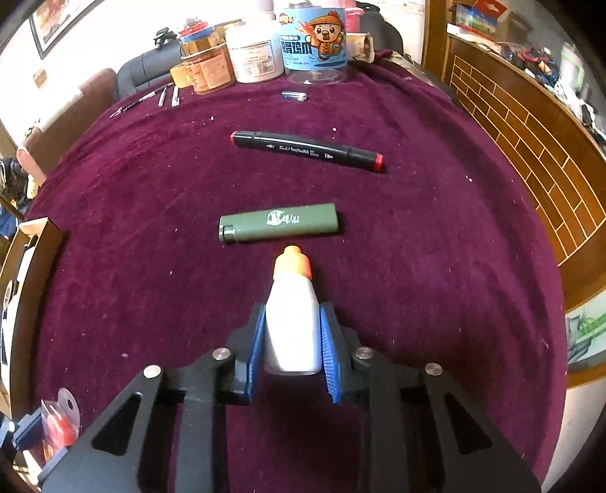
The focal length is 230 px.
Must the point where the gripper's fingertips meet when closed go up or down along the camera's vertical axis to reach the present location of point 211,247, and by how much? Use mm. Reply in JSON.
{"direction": "up", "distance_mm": 38}

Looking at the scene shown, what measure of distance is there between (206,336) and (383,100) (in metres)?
0.30

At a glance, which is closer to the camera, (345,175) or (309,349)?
(309,349)

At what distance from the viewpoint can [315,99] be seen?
250mm

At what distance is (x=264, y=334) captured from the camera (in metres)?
0.10

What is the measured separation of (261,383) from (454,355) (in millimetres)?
113

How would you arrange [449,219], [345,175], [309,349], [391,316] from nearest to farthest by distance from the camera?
[309,349] < [391,316] < [449,219] < [345,175]

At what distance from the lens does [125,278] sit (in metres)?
0.16

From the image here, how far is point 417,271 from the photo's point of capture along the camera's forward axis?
0.13m

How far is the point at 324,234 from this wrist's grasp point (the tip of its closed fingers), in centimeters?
5.6

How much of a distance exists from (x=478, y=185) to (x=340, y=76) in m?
0.24

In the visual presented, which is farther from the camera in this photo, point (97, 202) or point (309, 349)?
point (97, 202)

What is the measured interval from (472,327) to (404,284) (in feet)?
0.19

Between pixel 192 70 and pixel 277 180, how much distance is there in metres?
0.30

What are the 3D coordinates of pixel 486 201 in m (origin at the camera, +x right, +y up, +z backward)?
(0.172, 0.042, -0.149)

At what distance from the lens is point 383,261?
139 millimetres

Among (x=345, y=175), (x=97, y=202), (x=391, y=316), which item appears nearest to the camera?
(x=391, y=316)

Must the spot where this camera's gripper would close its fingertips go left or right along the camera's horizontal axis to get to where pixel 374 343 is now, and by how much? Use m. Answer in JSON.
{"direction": "right", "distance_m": 0.045}

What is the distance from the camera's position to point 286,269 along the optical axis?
12.2 centimetres

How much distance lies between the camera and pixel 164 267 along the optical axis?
0.16 metres

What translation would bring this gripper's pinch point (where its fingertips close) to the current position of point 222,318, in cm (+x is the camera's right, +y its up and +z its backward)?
(-4.2, -0.5, -0.4)

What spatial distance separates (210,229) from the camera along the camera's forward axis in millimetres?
168

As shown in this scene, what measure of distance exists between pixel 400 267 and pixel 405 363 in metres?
0.06

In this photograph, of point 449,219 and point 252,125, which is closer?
point 449,219

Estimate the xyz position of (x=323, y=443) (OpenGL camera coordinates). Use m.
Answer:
(0.017, -0.103, -0.091)

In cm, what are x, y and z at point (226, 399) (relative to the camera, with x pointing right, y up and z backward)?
(-2.2, -5.1, -6.6)

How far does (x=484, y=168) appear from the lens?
152 mm
